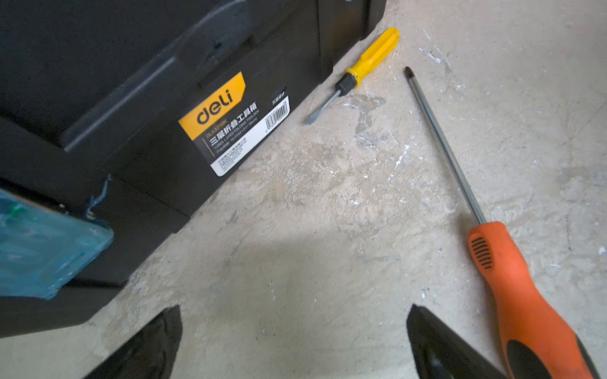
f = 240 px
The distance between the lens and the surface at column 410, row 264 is 7 in.
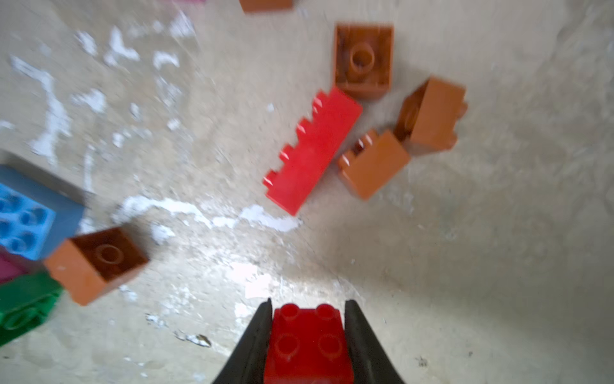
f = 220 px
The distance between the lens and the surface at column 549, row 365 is 6 in.
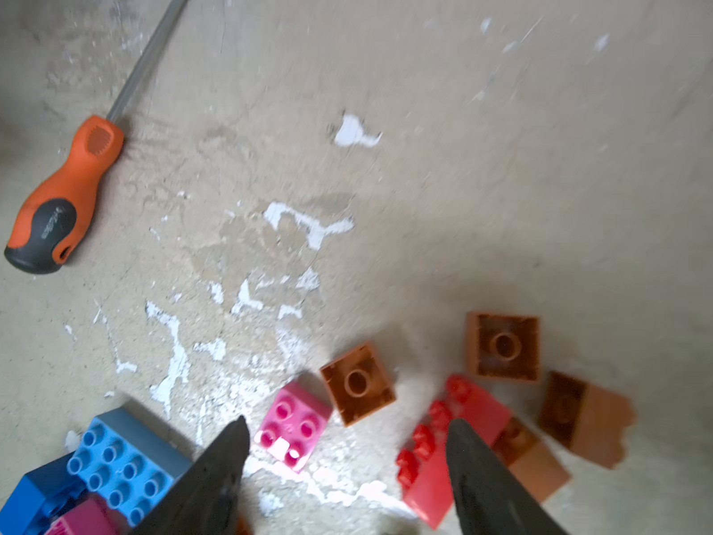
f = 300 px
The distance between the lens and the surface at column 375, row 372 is 7 in.
